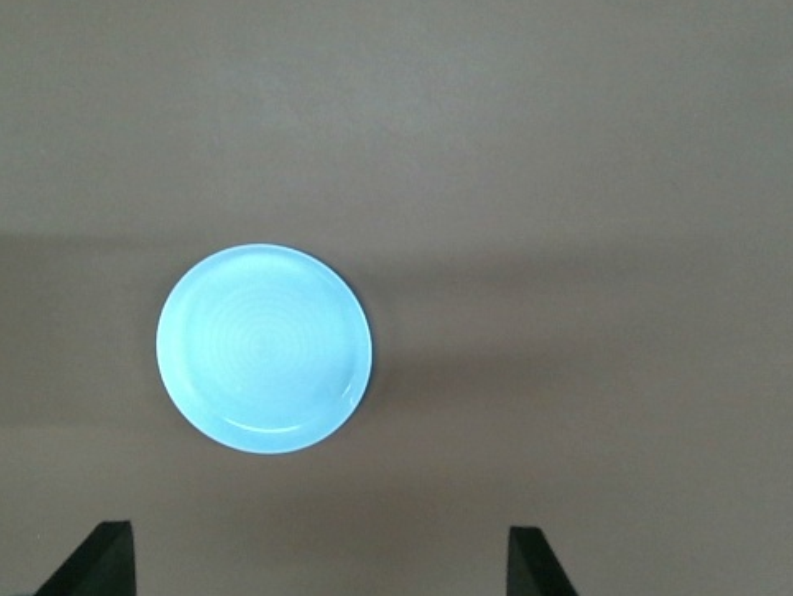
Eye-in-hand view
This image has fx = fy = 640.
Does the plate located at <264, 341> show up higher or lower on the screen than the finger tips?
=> Higher.
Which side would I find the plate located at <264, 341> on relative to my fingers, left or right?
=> Left.
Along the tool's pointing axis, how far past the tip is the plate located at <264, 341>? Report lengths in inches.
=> ~15.4 in.
